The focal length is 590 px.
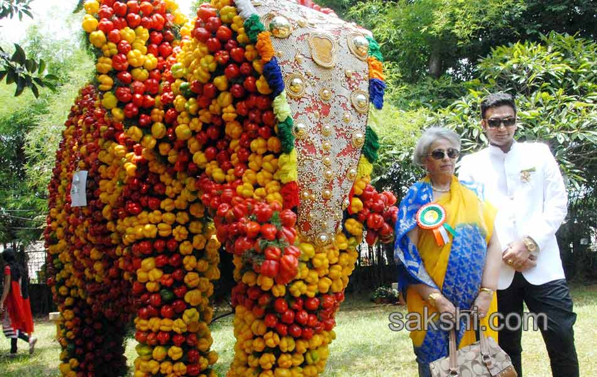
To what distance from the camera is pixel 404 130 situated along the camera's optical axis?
786 centimetres

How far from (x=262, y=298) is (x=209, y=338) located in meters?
0.78

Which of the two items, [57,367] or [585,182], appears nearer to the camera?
[57,367]

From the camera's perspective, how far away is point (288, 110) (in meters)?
2.25

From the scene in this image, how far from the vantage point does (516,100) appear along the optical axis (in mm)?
7258

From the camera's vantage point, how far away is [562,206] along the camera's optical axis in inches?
114

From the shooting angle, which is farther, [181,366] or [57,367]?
[57,367]

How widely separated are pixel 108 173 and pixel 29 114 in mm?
8096

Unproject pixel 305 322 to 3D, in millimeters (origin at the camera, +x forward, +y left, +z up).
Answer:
(2225, -25, -503)

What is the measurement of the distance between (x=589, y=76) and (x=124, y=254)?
22.3ft

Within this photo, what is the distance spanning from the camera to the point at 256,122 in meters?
2.31

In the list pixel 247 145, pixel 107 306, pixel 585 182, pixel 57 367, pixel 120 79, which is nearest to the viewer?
pixel 247 145

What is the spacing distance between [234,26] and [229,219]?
0.78 metres

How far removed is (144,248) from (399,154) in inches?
224

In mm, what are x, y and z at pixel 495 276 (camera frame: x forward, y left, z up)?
(2656, -886, -394)

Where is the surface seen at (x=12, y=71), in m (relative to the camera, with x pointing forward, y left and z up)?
(3.48, 1.69, 0.69)

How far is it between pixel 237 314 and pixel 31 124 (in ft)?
30.2

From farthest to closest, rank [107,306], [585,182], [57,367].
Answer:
[585,182]
[57,367]
[107,306]

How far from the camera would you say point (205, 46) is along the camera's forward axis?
7.86 ft

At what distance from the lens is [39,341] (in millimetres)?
7676

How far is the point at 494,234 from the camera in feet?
8.99

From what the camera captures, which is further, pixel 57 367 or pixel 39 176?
pixel 39 176

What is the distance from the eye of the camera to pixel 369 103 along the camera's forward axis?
8.45 feet
